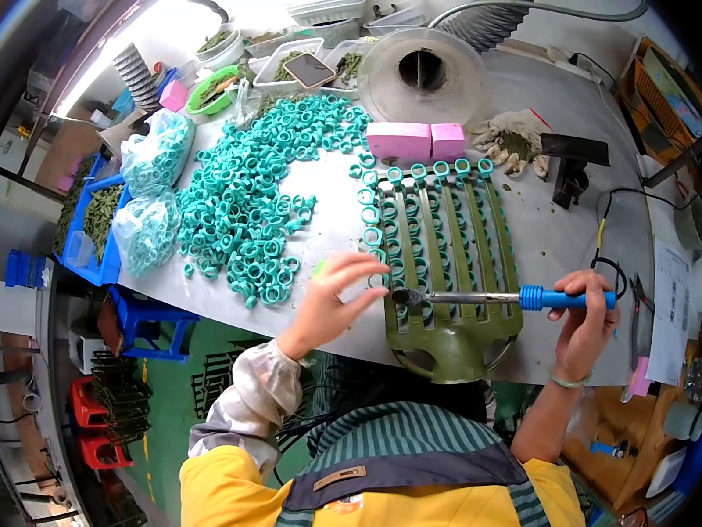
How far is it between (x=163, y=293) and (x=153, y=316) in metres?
0.896

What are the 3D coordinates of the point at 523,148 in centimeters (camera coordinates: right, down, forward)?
(34.0, -23.0, 41.7)

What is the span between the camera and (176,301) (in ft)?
1.748

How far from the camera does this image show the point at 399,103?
447mm

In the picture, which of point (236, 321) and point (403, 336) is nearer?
point (403, 336)

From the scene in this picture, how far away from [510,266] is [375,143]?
0.304 m

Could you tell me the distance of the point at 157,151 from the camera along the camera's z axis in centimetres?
50.0

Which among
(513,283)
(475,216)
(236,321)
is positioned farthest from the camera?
(236,321)

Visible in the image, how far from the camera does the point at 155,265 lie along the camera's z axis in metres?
0.555

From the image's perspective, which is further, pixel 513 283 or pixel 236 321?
pixel 236 321

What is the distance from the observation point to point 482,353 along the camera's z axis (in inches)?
13.03

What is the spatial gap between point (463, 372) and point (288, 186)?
45.3 centimetres

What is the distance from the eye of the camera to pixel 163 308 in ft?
3.769

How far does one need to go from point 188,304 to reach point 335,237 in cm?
36.6

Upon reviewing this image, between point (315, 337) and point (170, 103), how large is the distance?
0.978 m

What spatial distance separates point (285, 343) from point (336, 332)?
2.59 inches

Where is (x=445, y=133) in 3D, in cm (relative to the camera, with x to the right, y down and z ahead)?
(15.8, -21.6, 39.1)

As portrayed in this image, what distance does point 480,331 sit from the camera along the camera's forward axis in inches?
13.07

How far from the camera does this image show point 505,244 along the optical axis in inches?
14.09

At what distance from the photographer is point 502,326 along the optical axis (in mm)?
329

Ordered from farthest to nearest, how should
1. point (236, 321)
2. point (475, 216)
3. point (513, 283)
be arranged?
point (236, 321) > point (475, 216) > point (513, 283)

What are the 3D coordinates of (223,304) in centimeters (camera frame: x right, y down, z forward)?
(-25.8, 8.2, 49.9)
